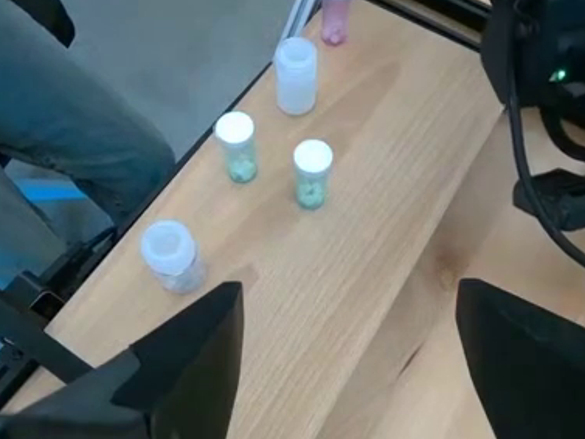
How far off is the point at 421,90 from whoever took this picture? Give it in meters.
0.439
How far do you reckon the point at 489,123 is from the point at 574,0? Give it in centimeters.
18.0
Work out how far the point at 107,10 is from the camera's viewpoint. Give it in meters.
1.689
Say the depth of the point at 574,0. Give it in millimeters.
248
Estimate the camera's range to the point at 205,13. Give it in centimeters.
167.4
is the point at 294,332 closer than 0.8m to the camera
yep
